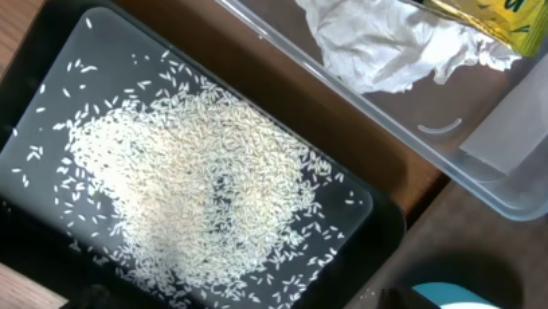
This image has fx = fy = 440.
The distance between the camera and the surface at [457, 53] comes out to 27.2 centimetres.
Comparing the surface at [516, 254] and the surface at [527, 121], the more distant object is the surface at [516, 254].
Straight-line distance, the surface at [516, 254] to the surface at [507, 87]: 13.7 centimetres.
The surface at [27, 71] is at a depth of 27.3 centimetres.
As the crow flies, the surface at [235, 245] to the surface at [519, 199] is 18.9 centimetres.
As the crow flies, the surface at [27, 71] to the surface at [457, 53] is 27.2 centimetres.
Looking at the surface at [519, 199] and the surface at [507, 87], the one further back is the surface at [507, 87].
